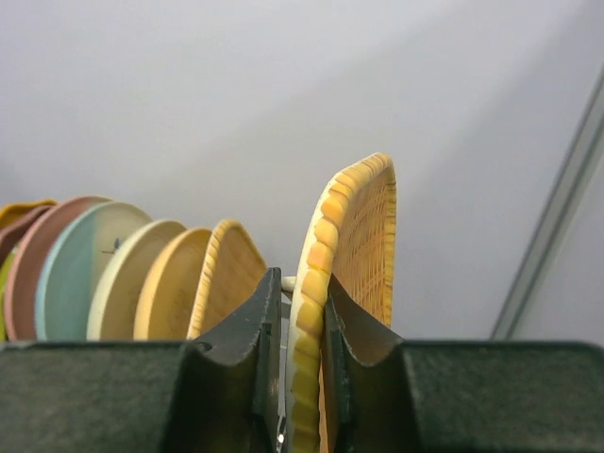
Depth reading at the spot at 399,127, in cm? about 52.7 cm
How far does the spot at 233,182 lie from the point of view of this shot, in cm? about 59.8 cm
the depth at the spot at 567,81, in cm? about 47.2 cm
